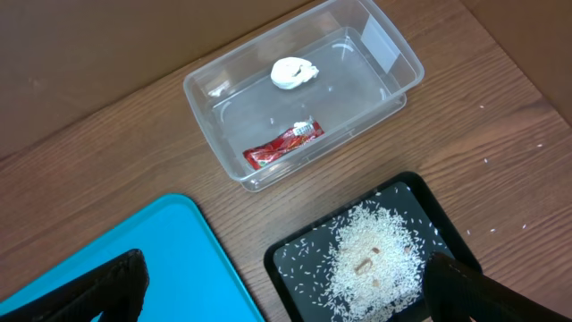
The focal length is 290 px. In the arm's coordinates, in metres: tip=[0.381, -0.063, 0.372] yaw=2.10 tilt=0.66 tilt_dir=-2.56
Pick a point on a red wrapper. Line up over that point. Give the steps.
Red wrapper: at (307, 130)
Where the gripper would land: (295, 235)
Gap right in the image ~ 0.021 m
Gap up in the image ~ 0.174 m
Image right, in the arm's axes = (cos(yaw), sin(yaw)) = (cos(2.10), sin(2.10)) = (-0.505, 0.863)
Image up, in the arm's axes = (-sin(yaw), cos(yaw)) = (-0.863, -0.505)
Move = gap right * image right + gap up * image up = 0.021 * (-0.505, 0.863) + 0.174 * (-0.863, -0.505) = (-0.161, -0.070) m
Target = tip + move = (0.381, -0.063) + (-0.161, -0.070) = (0.220, -0.133) m
Length of the move = sqrt((-0.161)**2 + (-0.070)**2) = 0.176 m
Lined up to begin with (within 0.02 m)? 0.176 >= 0.02, so no
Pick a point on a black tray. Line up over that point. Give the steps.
Black tray: at (406, 195)
Where the gripper would land: (295, 235)
Gap right in the image ~ 0.181 m
Gap up in the image ~ 0.064 m
Image right, in the arm's axes = (cos(yaw), sin(yaw)) = (cos(2.10), sin(2.10)) = (-0.505, 0.863)
Image up, in the arm's axes = (-sin(yaw), cos(yaw)) = (-0.863, -0.505)
Move = gap right * image right + gap up * image up = 0.181 * (-0.505, 0.863) + 0.064 * (-0.863, -0.505) = (-0.147, 0.124) m
Target = tip + move = (0.381, -0.063) + (-0.147, 0.124) = (0.234, 0.061) m
Length of the move = sqrt((-0.147)**2 + 0.124**2) = 0.192 m
Lined up to begin with (within 0.02 m)? 0.192 >= 0.02, so no
